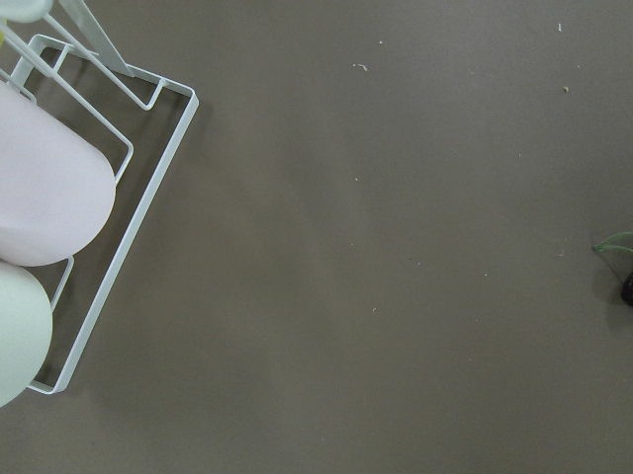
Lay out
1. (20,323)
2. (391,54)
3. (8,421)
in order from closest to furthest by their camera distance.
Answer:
(20,323), (8,421), (391,54)

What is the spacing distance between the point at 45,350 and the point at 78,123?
183mm

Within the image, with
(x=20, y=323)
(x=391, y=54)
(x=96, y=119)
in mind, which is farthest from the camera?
(x=391, y=54)

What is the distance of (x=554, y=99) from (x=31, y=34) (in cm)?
40.5

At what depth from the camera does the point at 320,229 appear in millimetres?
328

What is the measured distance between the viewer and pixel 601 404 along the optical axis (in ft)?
1.02

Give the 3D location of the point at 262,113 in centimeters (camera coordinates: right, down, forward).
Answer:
(-4.1, -9.5, 34.5)

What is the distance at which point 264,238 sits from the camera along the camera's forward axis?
32.6 cm

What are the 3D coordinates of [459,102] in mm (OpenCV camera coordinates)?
(109, -106, 353)

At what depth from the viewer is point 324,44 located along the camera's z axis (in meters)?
0.36

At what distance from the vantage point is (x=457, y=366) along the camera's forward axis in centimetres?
31.2

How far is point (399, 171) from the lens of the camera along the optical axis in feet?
1.11

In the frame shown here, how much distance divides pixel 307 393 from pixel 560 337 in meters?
0.18

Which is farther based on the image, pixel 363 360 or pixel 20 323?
pixel 363 360

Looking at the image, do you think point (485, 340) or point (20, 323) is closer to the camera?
point (20, 323)

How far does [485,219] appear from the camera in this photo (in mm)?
334

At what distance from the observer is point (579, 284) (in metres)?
0.33

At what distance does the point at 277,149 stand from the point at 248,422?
0.19m

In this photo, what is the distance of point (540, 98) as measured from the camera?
0.36m

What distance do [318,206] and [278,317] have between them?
8.4cm

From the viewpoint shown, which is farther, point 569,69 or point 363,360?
point 569,69

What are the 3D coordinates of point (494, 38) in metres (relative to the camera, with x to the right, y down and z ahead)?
(0.141, -0.161, 0.365)

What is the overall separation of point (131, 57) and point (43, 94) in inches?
2.74
